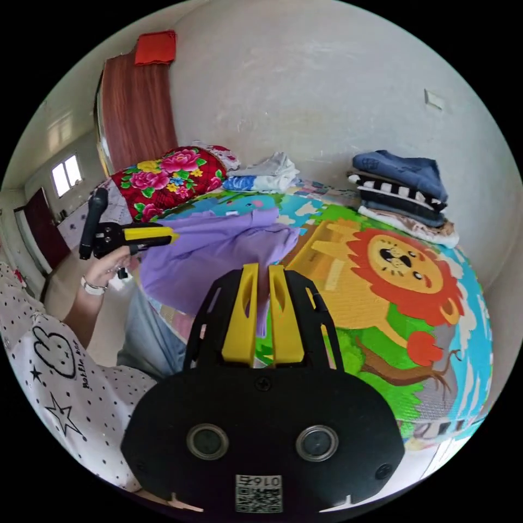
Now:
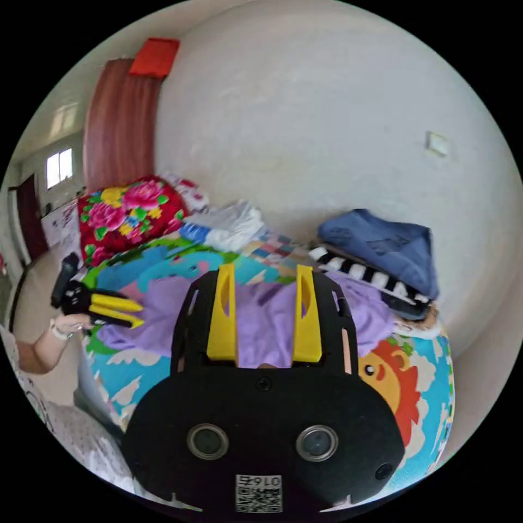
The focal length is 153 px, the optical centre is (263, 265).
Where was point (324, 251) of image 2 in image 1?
[358, 177]
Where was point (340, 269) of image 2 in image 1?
[373, 187]
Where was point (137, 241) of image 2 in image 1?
[185, 196]
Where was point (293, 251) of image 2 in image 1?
[328, 191]
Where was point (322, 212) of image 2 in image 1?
[348, 156]
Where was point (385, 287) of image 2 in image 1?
[409, 196]
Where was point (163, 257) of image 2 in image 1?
[215, 204]
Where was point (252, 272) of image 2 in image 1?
[300, 203]
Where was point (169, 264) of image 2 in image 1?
[223, 206]
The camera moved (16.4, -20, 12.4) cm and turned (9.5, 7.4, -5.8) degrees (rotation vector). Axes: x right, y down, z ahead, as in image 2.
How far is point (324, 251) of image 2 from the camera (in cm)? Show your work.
Same point in image 1: (358, 177)
Lens distortion: too large to triangulate
Depth by eye ≈ 50.5 cm
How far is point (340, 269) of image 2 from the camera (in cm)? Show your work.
Same point in image 1: (373, 187)
Lens distortion: too large to triangulate
Depth by eye ≈ 45.5 cm
